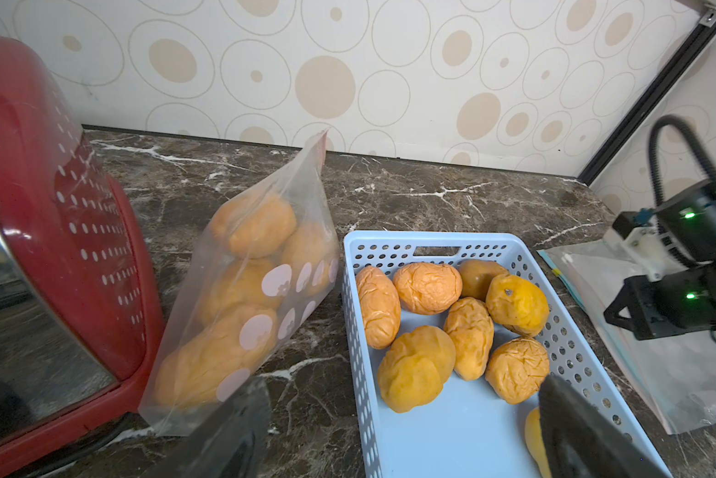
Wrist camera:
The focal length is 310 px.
- In a horizontally flipped copy of this photo, which side would the potato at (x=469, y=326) be on compared with the red toaster, right or left?
A: right B: left
- B: left
- If a laser pointer held at the red toaster put its dot on the potato, in which direction across the image was it shining, right or left?
A: right B: left
- A: right
- Suppose a cable pulls the red toaster and the potato toward the lens at the same speed. Does the potato arrive first?
A: no B: yes
- A: no
- Would an on-camera flash light the potato less strongly than the red toaster?
A: yes B: no
- A: yes
